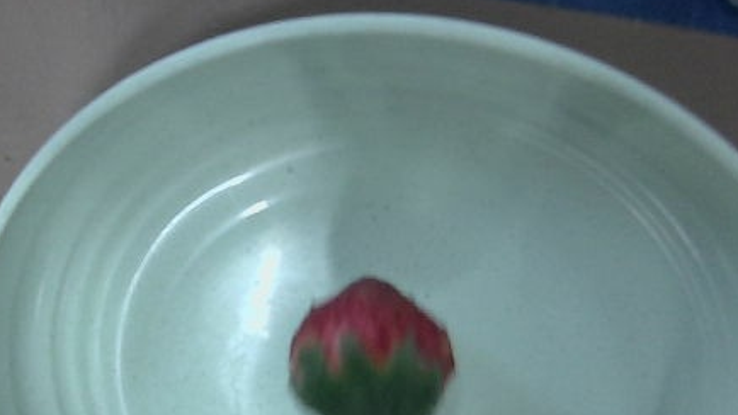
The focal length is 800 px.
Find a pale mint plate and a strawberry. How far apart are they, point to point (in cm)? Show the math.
Pale mint plate: at (626, 289), depth: about 16.9 cm
Strawberry: at (373, 361), depth: about 17.1 cm
Offset across the image: about 5.6 cm
Depth offset = 17.1 - 16.9 = 0.2 cm
Total distance = sqrt(offset across the image^2 + depth offset^2) = sqrt(5.6^2 + 0.2^2) = 5.6 cm
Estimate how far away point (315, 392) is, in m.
0.177
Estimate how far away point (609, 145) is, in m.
0.148
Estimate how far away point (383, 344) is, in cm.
17.0
